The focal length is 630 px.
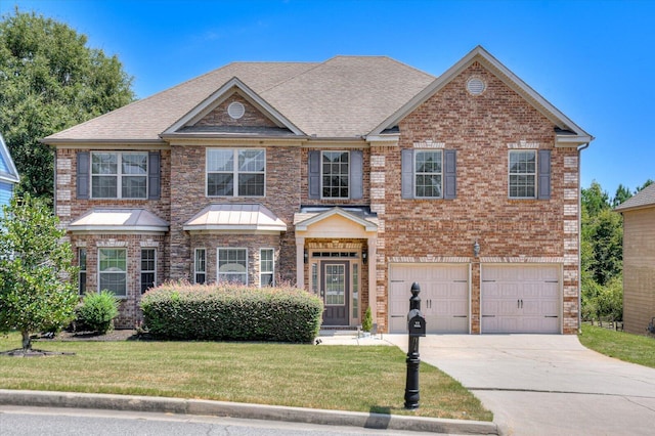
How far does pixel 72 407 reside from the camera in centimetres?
877

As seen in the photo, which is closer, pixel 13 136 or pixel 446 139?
pixel 446 139

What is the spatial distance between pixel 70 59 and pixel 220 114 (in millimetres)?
20218

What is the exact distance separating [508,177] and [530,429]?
12549 millimetres

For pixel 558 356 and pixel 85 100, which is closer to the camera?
pixel 558 356

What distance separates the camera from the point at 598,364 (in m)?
14.5

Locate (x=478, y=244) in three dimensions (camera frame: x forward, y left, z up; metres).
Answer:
(19.72, -4.72, -0.82)

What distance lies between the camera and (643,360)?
597 inches

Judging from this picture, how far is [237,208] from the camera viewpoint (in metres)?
19.8

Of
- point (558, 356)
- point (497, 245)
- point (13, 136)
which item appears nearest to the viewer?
point (558, 356)

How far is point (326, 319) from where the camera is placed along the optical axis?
20266mm

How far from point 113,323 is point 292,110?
29.9 feet

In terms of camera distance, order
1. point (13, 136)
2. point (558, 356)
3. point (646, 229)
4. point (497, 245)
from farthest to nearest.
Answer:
point (13, 136) → point (646, 229) → point (497, 245) → point (558, 356)

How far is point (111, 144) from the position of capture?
2039 centimetres

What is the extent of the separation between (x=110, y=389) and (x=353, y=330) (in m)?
11.5

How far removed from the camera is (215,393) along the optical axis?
29.8 feet

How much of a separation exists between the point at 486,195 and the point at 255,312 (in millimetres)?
8225

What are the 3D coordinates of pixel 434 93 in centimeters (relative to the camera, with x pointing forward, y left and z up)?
(1984, -337, 391)

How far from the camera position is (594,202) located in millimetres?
60719

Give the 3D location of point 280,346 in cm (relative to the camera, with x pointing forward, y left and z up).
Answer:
(1562, 115, -318)

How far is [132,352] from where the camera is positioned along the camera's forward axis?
45.0 feet

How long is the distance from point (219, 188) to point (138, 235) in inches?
115

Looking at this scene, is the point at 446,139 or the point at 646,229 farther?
the point at 646,229
